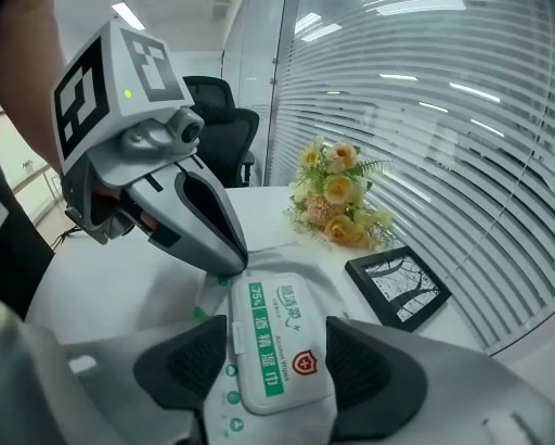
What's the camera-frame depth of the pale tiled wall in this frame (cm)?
not in view
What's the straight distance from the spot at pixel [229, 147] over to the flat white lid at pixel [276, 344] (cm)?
75.9
